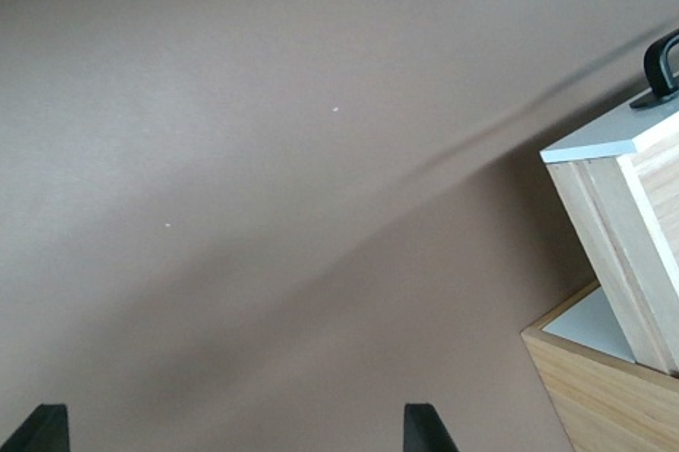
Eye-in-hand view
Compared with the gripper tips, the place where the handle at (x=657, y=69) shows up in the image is higher.
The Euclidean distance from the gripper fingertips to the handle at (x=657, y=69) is 35.5 centimeters.
